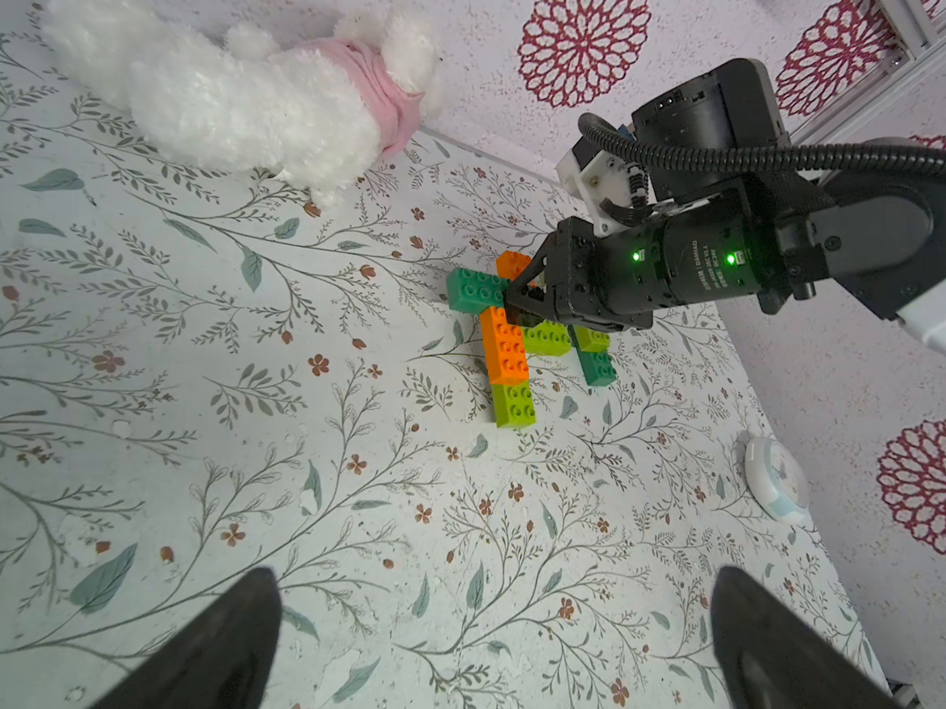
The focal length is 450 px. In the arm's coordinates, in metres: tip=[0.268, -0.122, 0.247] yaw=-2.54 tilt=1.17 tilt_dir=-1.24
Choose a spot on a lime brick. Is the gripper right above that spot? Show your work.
Lime brick: at (513, 400)
Going straight down, the gripper lands at: (271, 647)
Gap right in the picture ≈ 0.153 m
Gap up in the picture ≈ 0.182 m
Picture right, in the arm's axes = (cos(yaw), sin(yaw)) = (cos(-2.54), sin(-2.54)) = (-0.824, -0.566)
Picture up, in the arm's axes = (-sin(yaw), cos(yaw)) = (0.566, -0.824)
Move = gap right × picture right + gap up × picture up = 0.153 × (-0.824, -0.566) + 0.182 × (0.566, -0.824) = (-0.023, -0.237) m
Goal = tip + move = (0.268, -0.122) + (-0.023, -0.237) = (0.245, -0.359) m
Length of the move = √((-0.023)² + (-0.237)²) = 0.238 m
Lined up (within 0.02 m)? 0.238 ≥ 0.02, so no
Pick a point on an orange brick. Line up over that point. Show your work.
Orange brick: at (504, 341)
Going straight down, the gripper lands at: (271, 647)
Gap right in the picture ≈ 0.129 m
Gap up in the picture ≈ 0.222 m
Picture right, in the arm's axes = (cos(yaw), sin(yaw)) = (cos(-2.54), sin(-2.54)) = (-0.824, -0.566)
Picture up, in the arm's axes = (-sin(yaw), cos(yaw)) = (0.566, -0.824)
Move = gap right × picture right + gap up × picture up = 0.129 × (-0.824, -0.566) + 0.222 × (0.566, -0.824) = (0.019, -0.256) m
Goal = tip + move = (0.268, -0.122) + (0.019, -0.256) = (0.287, -0.378) m
Length of the move = √(0.019² + (-0.256)²) = 0.257 m
Lined up before moving (within 0.02 m)? 0.257 ≥ 0.02, so no
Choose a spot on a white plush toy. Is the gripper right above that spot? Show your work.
White plush toy: at (306, 110)
Going straight down, the gripper lands at: (271, 647)
Gap right in the picture ≈ -0.079 m (measured parallel to the ground, though from here the point appears right of the landing spot)
Gap up in the picture ≈ 0.303 m
Picture right, in the arm's axes = (cos(yaw), sin(yaw)) = (cos(-2.54), sin(-2.54)) = (-0.824, -0.566)
Picture up, in the arm's axes = (-sin(yaw), cos(yaw)) = (0.566, -0.824)
Move = gap right × picture right + gap up × picture up = -0.079 × (-0.824, -0.566) + 0.303 × (0.566, -0.824) = (0.237, -0.205) m
Goal = tip + move = (0.268, -0.122) + (0.237, -0.205) = (0.505, -0.327) m
Length of the move = √(0.237² + (-0.205)²) = 0.313 m
Lined up (within 0.02 m)? 0.313 ≥ 0.02, so no
